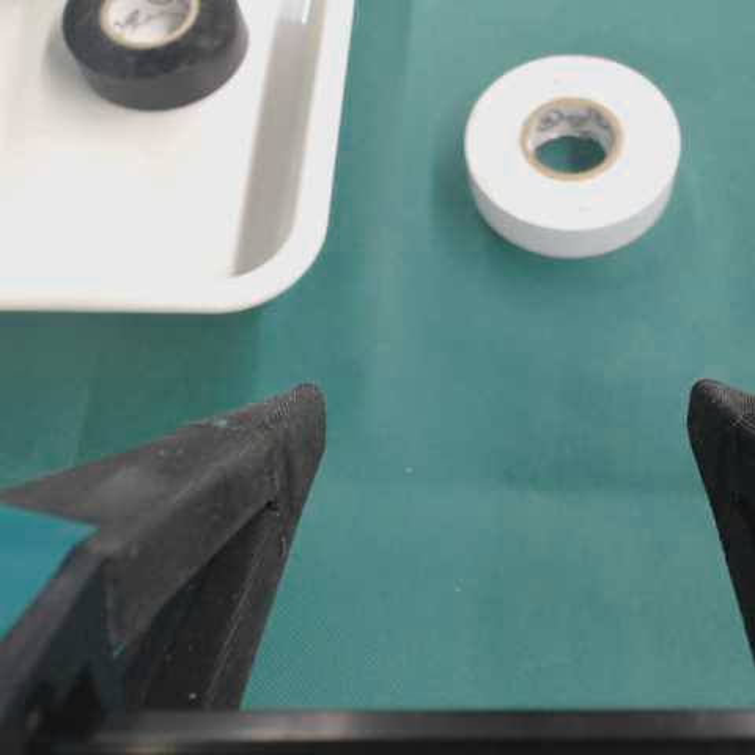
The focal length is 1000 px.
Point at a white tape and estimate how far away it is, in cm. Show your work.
Position in the image: (554, 213)
Opposite edges: (466, 157), (678, 157)
Size in the image = 678 - 466 = 212 px
Real size: about 7.4 cm
Depth = focal length * real size / size in the image = 1000 * 7.4 / 212 = 34.9 cm
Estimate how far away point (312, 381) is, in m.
0.340
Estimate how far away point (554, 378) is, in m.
0.337
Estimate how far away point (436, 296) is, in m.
0.352
